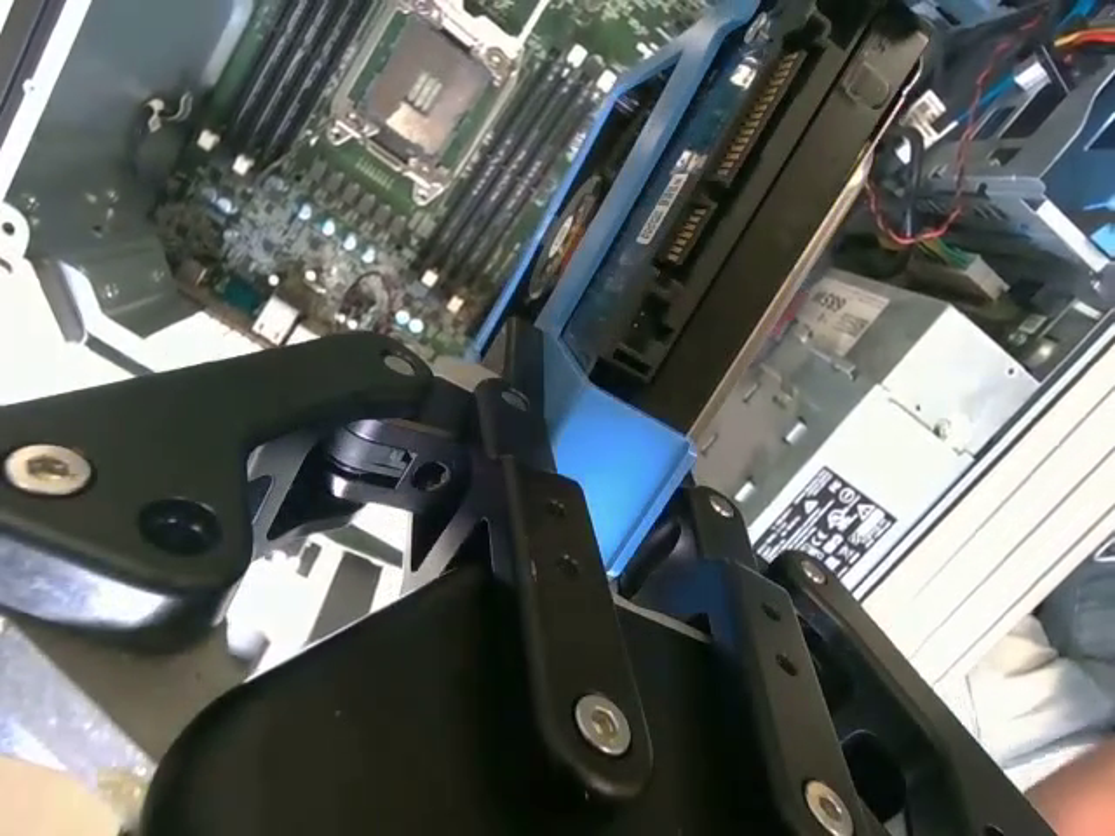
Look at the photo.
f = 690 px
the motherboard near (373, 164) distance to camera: 39 cm
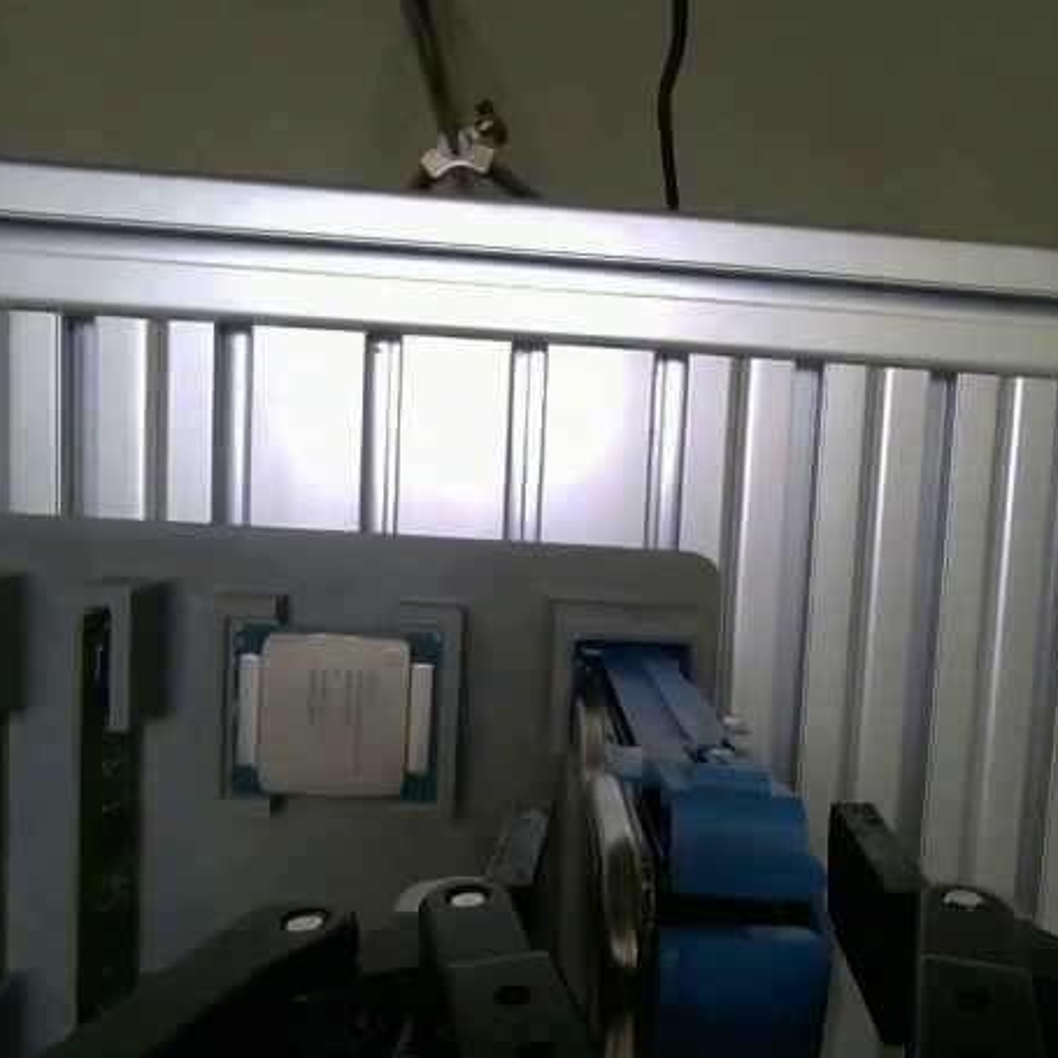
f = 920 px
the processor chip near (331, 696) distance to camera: 23 cm
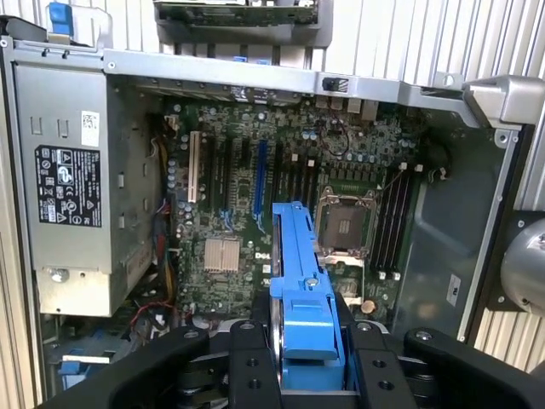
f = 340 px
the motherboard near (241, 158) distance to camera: 41 cm
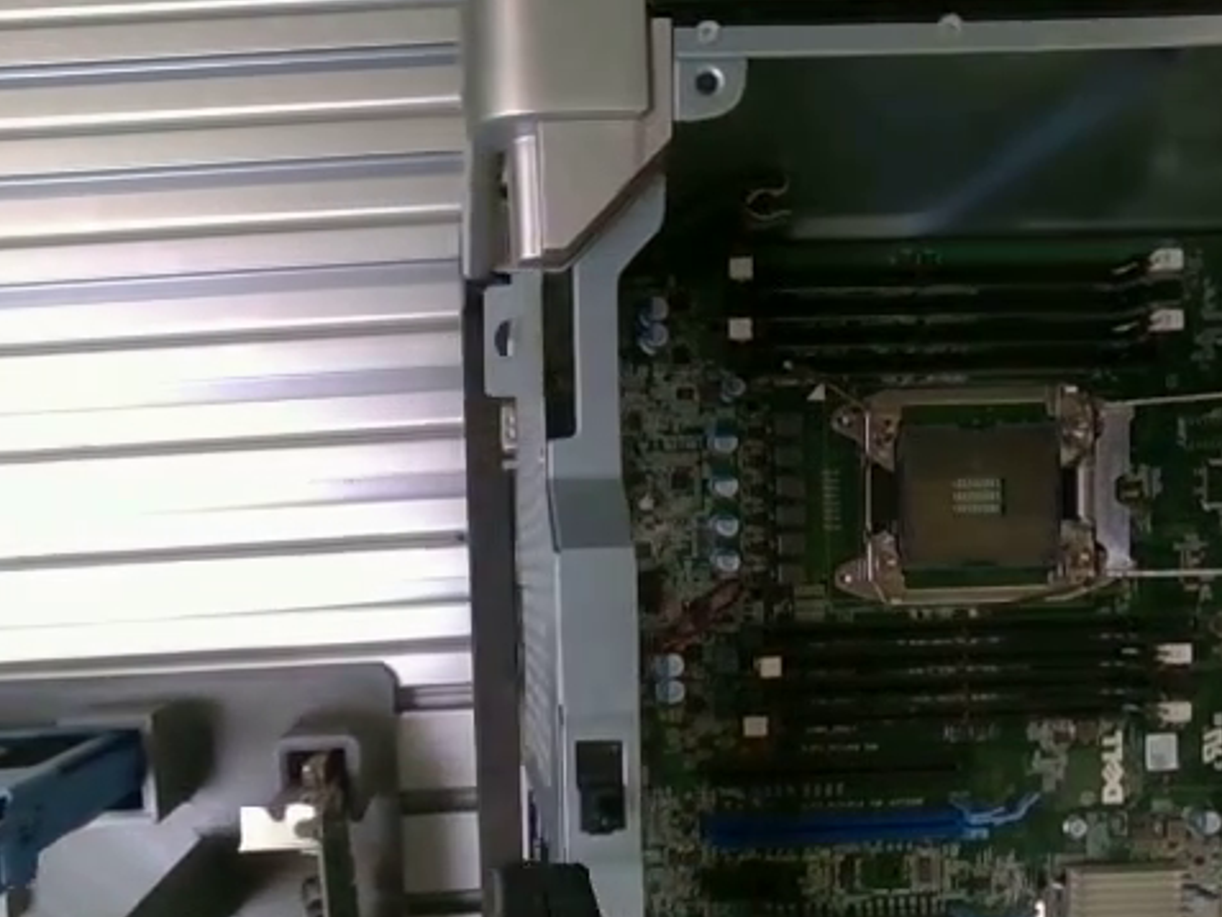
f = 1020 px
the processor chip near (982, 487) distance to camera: 36 cm
